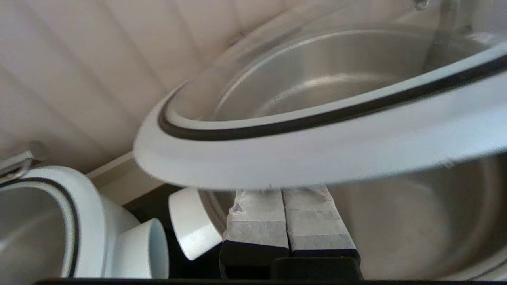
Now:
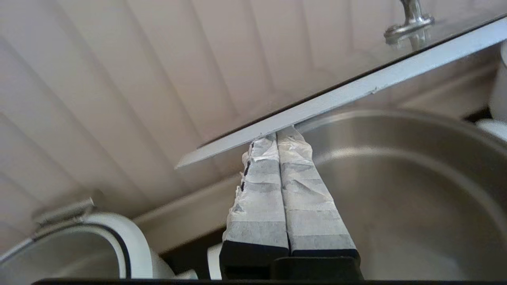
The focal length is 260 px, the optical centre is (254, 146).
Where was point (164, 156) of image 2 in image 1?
[115, 99]
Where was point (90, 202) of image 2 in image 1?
[28, 156]
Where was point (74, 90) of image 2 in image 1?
out of view
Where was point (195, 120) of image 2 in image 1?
[146, 52]
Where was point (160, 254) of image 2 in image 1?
[125, 205]
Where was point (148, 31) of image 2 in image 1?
out of view
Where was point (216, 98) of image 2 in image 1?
[168, 22]
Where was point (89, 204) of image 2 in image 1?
[28, 158]
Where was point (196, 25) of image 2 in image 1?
out of view
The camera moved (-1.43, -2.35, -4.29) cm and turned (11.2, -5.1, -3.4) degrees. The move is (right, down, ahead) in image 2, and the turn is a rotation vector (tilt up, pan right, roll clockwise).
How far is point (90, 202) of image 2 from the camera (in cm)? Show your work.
Same point in image 1: (28, 156)
Lens distortion: small
Corrected for the turn = (28, 156) rotated by (-11.2, 5.1, 3.4) degrees = (60, 193)
Shift in x = 60 - 90 = -30 px
Pixels from centre = 60 - 254 = -194 px
Depth = (focal length * move right - pixels from centre * move ahead) / shift = (260 * (-1.43) - (-194) * (-4.29)) / (-30) = (-371.8 - 832.26) / (-30) = -1204.06 / (-30) = 40.1 cm
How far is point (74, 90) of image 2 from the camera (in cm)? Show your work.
Same point in image 1: out of view, so can't triangulate
Estimated depth: about 37.1 cm
